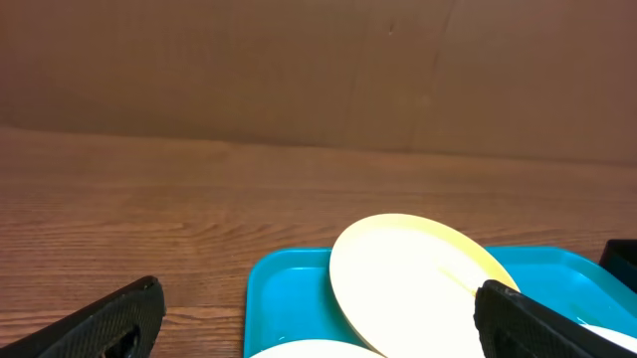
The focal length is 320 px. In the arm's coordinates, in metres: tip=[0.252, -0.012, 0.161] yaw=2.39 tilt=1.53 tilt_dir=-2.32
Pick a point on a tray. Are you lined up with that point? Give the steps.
Tray: at (284, 289)
Where the gripper would land if lowered vertically: below the image
Gap right in the image ≈ -0.011 m
Gap up in the image ≈ 0.155 m
Image right, in the arm's axes = (cos(yaw), sin(yaw)) = (cos(2.39), sin(2.39)) = (-0.731, 0.683)
Image up, in the arm's axes = (-sin(yaw), cos(yaw)) = (-0.683, -0.731)
Move = gap right × image right + gap up × image up = -0.011 × (-0.731, 0.683) + 0.155 × (-0.683, -0.731) = (-0.098, -0.121) m
Target = tip + move = (0.252, -0.012) + (-0.098, -0.121) = (0.154, -0.133) m
Length of the move = √((-0.098)² + (-0.121)²) = 0.156 m
Lined up (within 0.02 m)? 0.156 ≥ 0.02, so no
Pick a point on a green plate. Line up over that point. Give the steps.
Green plate: at (408, 278)
Where the gripper would land if lowered vertically: below the image
Gap right in the image ≈ 0.115 m
Gap up in the image ≈ 0.179 m
Image right, in the arm's axes = (cos(yaw), sin(yaw)) = (cos(2.39), sin(2.39)) = (-0.731, 0.683)
Image up, in the arm's axes = (-sin(yaw), cos(yaw)) = (-0.683, -0.731)
Move = gap right × image right + gap up × image up = 0.115 × (-0.731, 0.683) + 0.179 × (-0.683, -0.731) = (-0.206, -0.052) m
Target = tip + move = (0.252, -0.012) + (-0.206, -0.052) = (0.046, -0.064) m
Length of the move = √((-0.206)² + (-0.052)²) = 0.212 m
Lined up already (within 0.02 m)? 0.212 ≥ 0.02, so no
